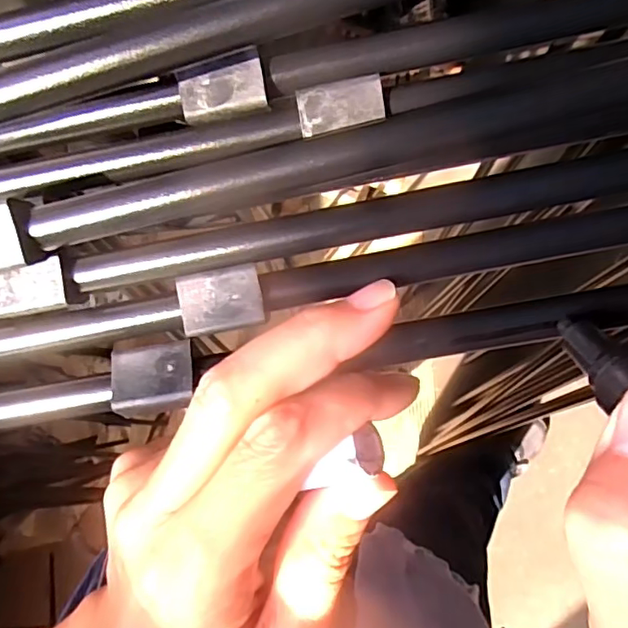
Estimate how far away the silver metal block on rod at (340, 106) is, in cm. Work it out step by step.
Edges: (298, 115), (383, 95)
Actual span ≈ 2.1 cm
Span in the image = sqrt((383 - 298)^2 + (115 - 95)^2) = 87 px
Focal length ≈ 570 px
Depth = focal length * actual span / span in the image = 570 * 2.1 / 87 = 13.8 cm
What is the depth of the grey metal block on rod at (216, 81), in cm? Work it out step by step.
Edges: (179, 99), (263, 76)
Actual span ≈ 2.1 cm
Span in the image = sqrt((263 - 179)^2 + (99 - 76)^2) = 87 px
Depth = focal length * actual span / span in the image = 570 * 2.1 / 87 = 13.8 cm
